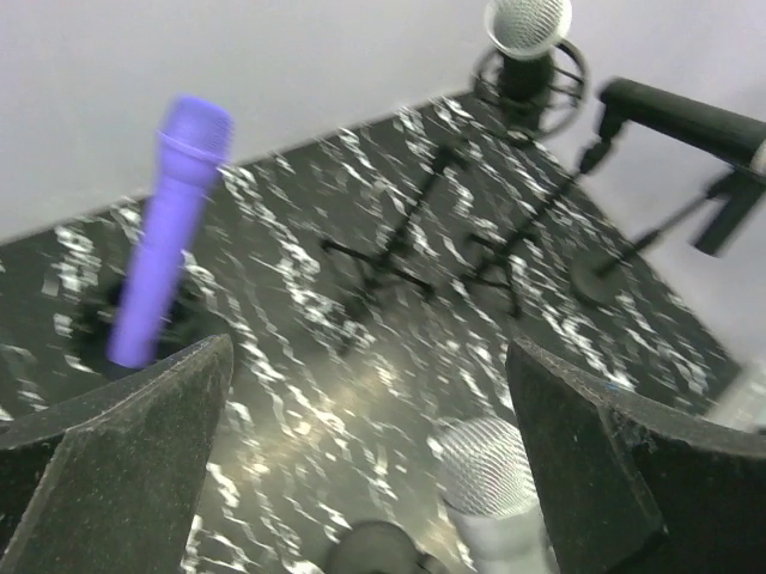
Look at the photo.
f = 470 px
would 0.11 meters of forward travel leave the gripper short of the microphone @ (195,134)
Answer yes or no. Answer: yes
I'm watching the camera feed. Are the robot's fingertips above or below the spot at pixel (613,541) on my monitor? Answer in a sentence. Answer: The robot's fingertips appear above the spot at pixel (613,541) in the image.
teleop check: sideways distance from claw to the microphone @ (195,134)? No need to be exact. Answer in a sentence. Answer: The lateral shift required before the jaws line up with the microphone @ (195,134) is 0.12 meters to the left.
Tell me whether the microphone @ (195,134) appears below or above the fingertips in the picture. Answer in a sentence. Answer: The microphone @ (195,134) appears above the fingertips in the picture.
